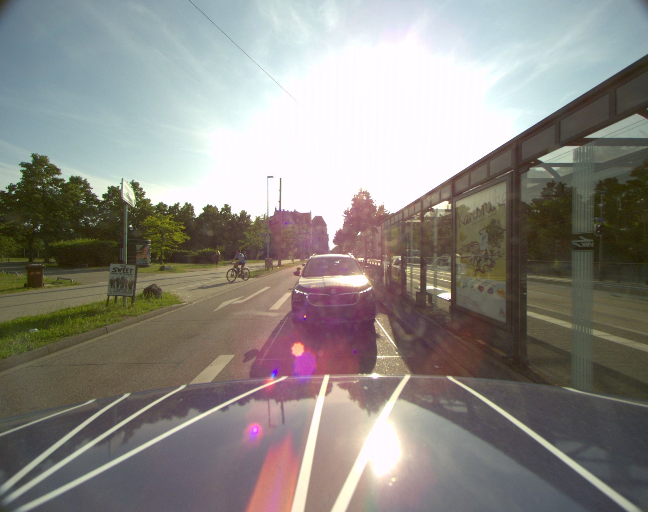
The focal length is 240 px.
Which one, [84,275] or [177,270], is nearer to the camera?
[84,275]

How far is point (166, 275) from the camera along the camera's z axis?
16.7 m

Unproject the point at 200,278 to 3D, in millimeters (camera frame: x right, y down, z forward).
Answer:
(-7837, 1430, 15366)

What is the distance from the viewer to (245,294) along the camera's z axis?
10178mm

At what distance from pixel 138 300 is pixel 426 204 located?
892 centimetres

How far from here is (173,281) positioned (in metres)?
13.5

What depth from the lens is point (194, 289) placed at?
11.1 m

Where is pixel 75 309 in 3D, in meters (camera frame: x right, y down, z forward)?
(-7.19, 1.54, 7.04)

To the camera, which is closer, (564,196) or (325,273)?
(564,196)

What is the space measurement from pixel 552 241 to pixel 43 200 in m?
57.6

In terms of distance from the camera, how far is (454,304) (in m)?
3.86

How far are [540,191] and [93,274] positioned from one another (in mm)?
24007

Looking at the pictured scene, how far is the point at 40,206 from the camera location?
30698mm

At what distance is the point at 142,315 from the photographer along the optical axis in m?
6.45

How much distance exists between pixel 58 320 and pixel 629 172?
10685 mm

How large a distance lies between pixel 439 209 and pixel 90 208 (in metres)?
54.2

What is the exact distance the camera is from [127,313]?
6.46m

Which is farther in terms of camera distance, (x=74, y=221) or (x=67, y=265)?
(x=74, y=221)

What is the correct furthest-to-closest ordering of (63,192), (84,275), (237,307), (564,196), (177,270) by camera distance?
(63,192)
(177,270)
(84,275)
(237,307)
(564,196)

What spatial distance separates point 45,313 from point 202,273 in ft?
39.2

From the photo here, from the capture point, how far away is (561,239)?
869 inches

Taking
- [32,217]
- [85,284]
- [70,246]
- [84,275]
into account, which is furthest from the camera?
[32,217]

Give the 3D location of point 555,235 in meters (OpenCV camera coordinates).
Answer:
(21.83, -1.92, 22.06)
